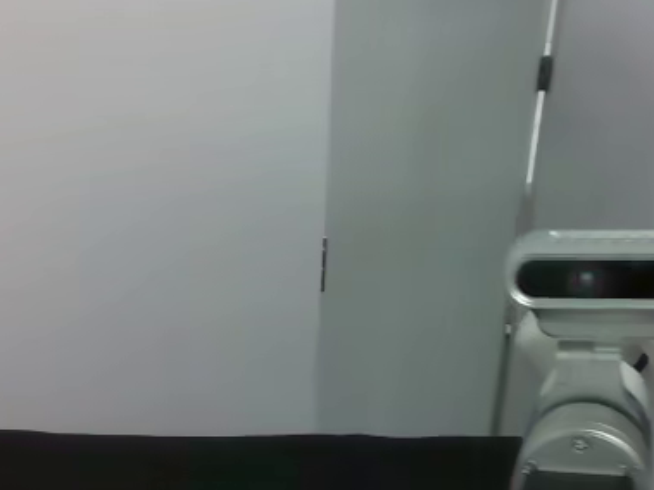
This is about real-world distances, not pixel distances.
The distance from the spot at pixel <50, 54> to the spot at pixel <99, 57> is 2.9 centimeters.
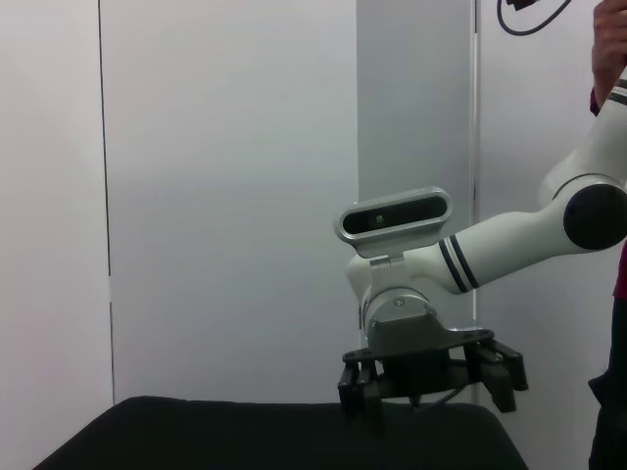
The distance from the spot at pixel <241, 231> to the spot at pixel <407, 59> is 70.3 centimeters.
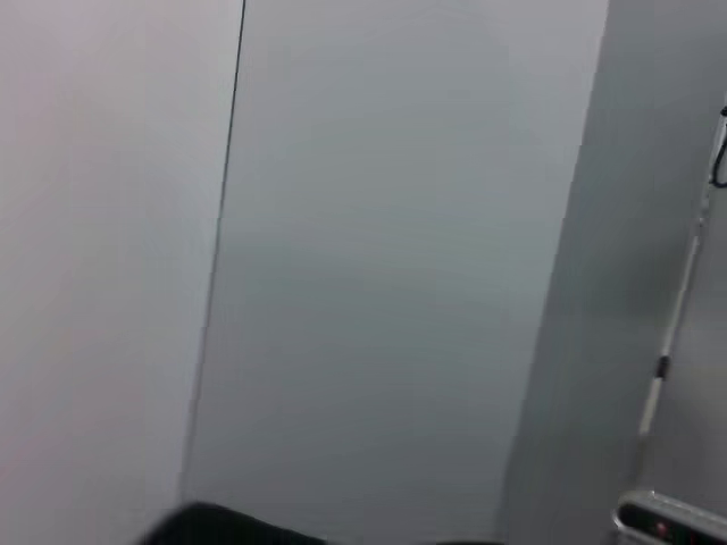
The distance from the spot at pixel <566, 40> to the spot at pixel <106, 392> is 58.3 centimeters.
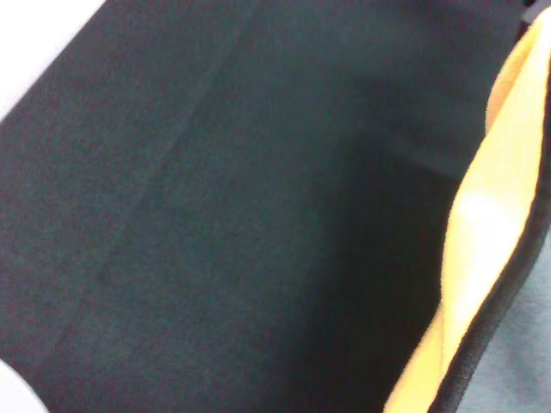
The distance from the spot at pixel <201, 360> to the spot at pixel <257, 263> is 6.9 centimeters.
